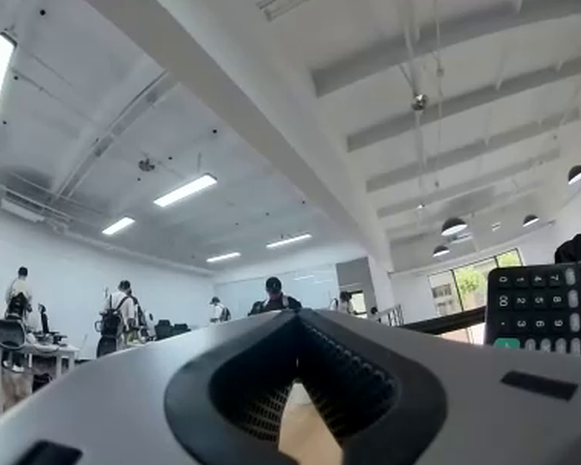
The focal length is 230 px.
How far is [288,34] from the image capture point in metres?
1.958

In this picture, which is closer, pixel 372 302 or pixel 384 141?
pixel 384 141

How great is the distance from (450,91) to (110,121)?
5.160 m

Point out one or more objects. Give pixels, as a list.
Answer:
- calculator (551,306)

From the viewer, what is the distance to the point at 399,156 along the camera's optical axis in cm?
436.0

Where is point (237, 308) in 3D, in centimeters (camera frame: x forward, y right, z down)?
(680.5, -157.4, 229.2)

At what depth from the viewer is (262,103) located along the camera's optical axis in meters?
1.211

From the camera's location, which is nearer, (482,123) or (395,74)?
(395,74)

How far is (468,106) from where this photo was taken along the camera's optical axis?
2901mm

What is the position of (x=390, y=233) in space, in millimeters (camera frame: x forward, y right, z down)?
(6803, 3092, 72)

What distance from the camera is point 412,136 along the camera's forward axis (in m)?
3.758

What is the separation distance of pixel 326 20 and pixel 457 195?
5.432 m

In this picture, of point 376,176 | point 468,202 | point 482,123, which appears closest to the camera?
point 482,123

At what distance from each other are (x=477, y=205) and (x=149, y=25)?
8066mm

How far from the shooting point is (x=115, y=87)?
6.744ft

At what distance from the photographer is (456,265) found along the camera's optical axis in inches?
247.07

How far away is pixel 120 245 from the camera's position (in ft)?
17.221

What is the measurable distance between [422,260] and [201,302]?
7.061 meters
